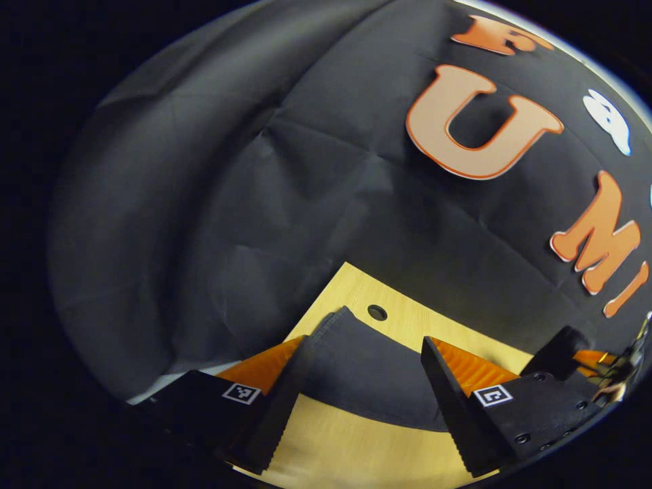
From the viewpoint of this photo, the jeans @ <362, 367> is 0.31 m away.
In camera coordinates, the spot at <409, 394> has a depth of 0.27 m.
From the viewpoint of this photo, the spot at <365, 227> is 0.56 m away.
